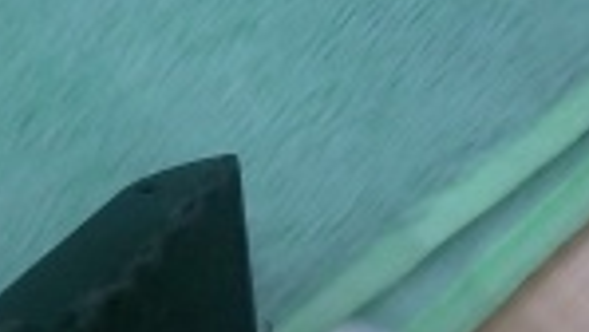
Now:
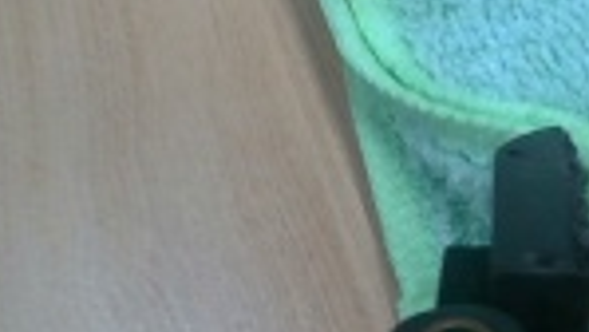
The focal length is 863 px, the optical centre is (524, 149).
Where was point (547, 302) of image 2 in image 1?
on the gripper
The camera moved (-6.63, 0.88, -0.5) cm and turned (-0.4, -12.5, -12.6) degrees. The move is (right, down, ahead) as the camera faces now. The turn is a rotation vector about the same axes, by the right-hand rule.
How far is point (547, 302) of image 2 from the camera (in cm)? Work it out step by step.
Same point in image 1: it moves with the camera, so can't triangulate
Depth ≈ 7.6 cm
